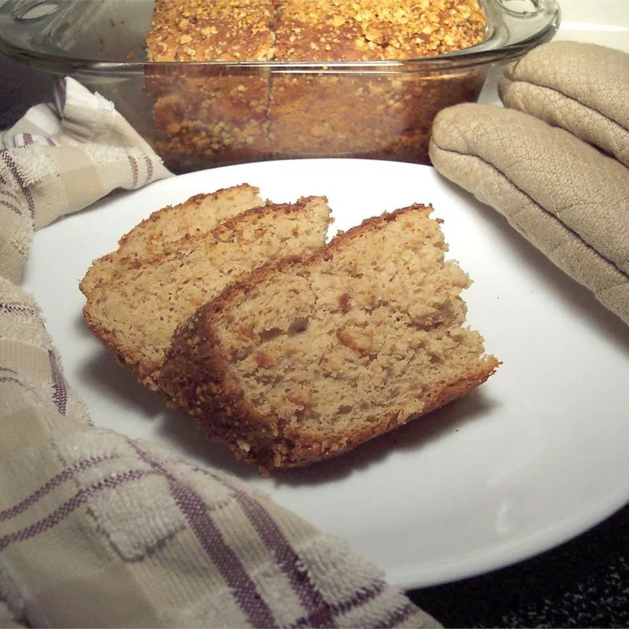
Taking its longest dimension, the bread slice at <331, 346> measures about 11.0cm.
